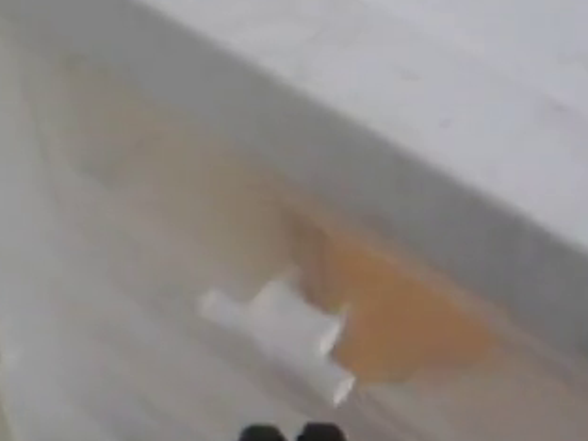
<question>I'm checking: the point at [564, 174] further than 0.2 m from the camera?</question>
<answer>no</answer>
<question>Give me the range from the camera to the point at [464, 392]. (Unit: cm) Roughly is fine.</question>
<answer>about 16 cm</answer>
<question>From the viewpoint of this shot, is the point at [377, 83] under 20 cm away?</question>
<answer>yes</answer>
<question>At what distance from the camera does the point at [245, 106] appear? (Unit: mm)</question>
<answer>about 124 mm</answer>
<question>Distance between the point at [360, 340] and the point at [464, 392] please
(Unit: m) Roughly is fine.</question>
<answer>about 0.02 m</answer>
